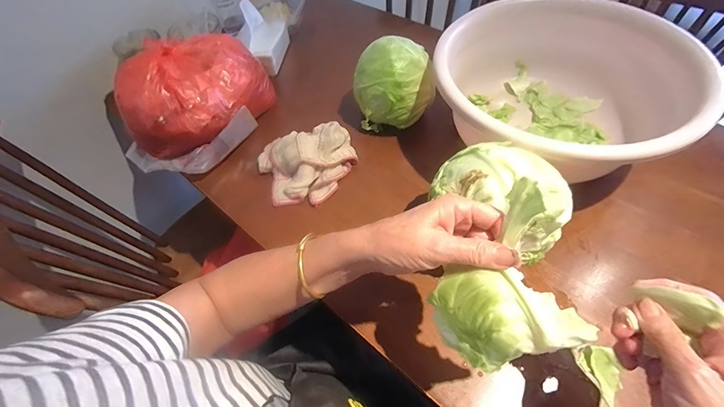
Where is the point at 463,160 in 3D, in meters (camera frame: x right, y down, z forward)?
(0.110, -0.047, 0.354)

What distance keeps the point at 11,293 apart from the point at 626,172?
0.75m

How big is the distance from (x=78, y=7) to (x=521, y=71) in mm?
1001

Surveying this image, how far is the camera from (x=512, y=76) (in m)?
0.59

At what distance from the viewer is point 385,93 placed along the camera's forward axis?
486 mm

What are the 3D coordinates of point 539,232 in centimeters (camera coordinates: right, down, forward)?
(18.1, 3.0, 33.1)

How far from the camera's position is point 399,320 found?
385mm

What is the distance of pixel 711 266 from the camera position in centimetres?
39.2

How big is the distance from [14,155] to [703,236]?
1.05 metres

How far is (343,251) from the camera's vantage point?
277 millimetres

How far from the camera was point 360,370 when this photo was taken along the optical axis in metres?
0.56

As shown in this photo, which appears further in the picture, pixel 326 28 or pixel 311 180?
pixel 326 28

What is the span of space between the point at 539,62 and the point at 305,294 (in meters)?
0.55

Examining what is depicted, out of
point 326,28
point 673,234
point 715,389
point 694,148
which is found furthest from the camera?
point 326,28

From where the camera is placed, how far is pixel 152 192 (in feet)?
2.99

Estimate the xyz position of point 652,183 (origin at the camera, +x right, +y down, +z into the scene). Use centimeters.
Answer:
(41.0, -2.8, 45.8)

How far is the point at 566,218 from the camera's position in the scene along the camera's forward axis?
0.33 m

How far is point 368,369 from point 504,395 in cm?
27.4

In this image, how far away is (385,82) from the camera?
0.48 metres

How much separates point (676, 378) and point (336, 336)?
1.518ft

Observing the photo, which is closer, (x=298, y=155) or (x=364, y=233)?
(x=364, y=233)

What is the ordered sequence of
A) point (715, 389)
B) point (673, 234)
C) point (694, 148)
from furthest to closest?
point (694, 148)
point (673, 234)
point (715, 389)

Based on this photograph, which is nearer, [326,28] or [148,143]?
[148,143]
